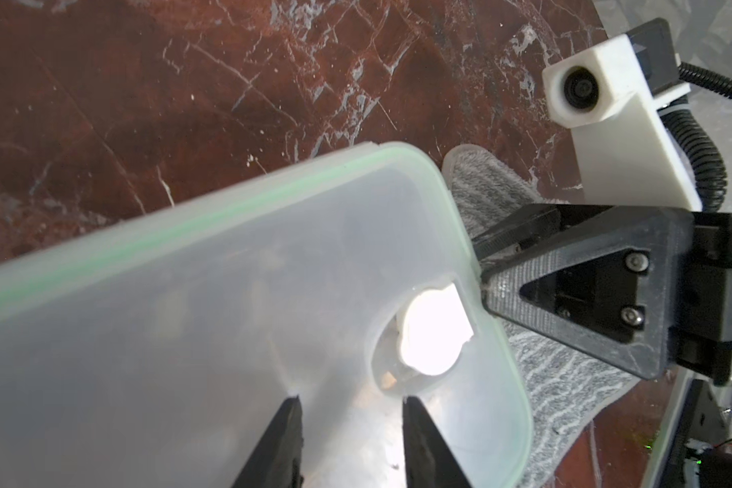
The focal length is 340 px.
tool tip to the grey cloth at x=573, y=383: 25.9 cm
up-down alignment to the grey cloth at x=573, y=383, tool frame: 14.1 cm down
